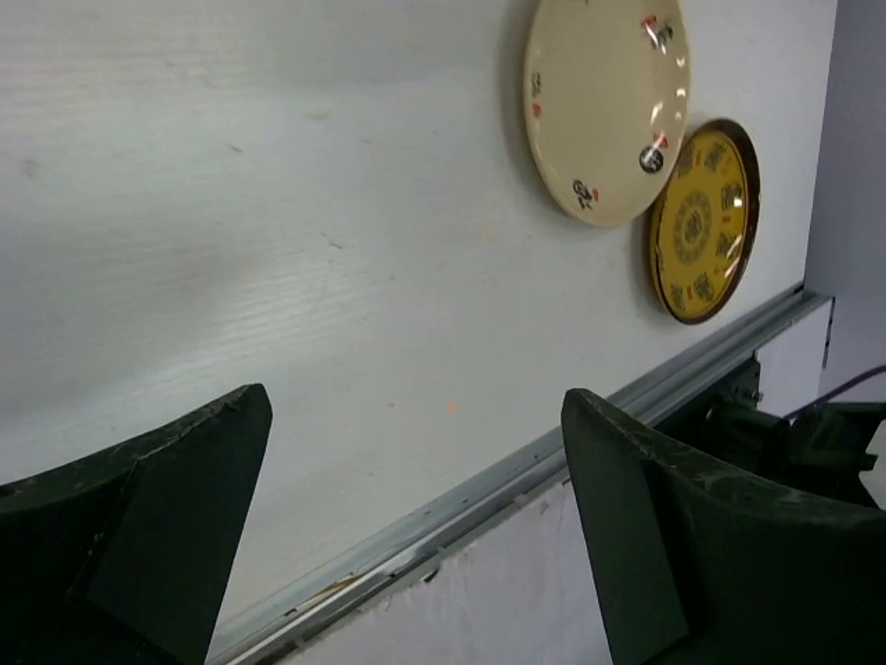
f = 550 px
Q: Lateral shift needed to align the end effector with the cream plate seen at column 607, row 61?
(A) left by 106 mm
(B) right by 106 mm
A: B
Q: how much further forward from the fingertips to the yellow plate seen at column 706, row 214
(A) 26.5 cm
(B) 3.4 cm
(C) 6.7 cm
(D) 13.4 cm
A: A
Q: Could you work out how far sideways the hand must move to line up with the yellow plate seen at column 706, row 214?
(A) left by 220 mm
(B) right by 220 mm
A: B
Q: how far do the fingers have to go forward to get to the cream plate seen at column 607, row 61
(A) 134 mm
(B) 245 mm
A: B
